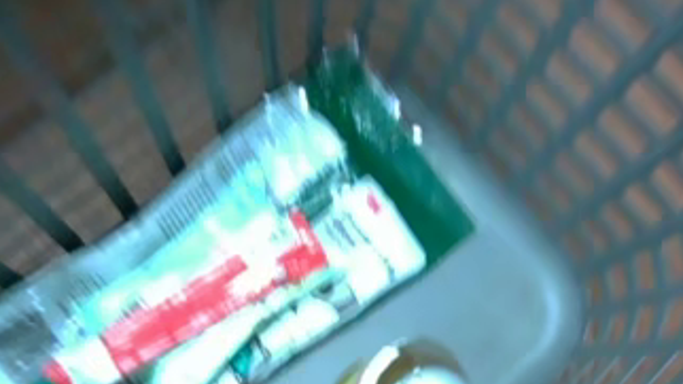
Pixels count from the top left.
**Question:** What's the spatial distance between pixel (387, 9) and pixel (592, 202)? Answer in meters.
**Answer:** 0.147 meters

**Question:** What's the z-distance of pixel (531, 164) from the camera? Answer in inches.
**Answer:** 14.8 inches

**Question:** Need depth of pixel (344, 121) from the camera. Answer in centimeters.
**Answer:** 40.0 centimeters

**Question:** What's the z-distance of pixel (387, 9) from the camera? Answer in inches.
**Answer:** 14.9 inches

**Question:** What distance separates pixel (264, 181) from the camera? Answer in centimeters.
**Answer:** 38.3 centimeters

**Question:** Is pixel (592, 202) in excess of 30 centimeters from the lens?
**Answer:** yes

